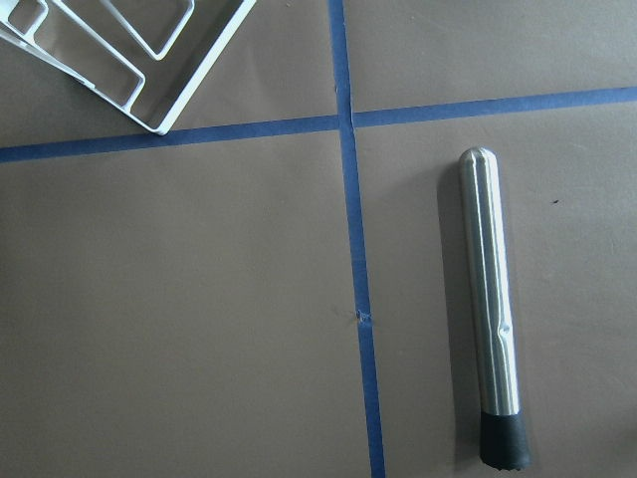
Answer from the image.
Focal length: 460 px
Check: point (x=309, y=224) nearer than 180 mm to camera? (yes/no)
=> no
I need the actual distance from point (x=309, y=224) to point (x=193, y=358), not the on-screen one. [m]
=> I get 0.122 m.
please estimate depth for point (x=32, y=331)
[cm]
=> Roughly 31.8 cm from the viewpoint.
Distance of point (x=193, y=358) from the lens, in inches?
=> I'd say 12.6 in.
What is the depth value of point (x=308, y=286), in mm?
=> Close to 317 mm.
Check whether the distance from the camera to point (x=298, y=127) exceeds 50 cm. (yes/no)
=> no
